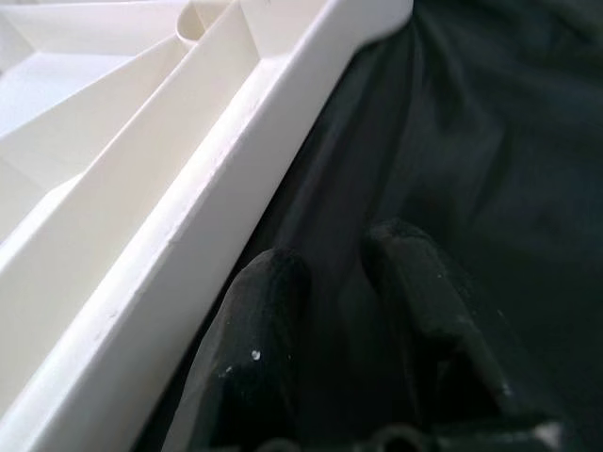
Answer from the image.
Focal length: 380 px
the depth at the surface at [387, 70]?
=> around 15.9 centimeters
In terms of depth, which comes first from the camera: the surface at [356, 129] or the surface at [229, 58]?
=> the surface at [356, 129]
distance from camera to the surface at [326, 312]?
=> around 10.3 centimeters
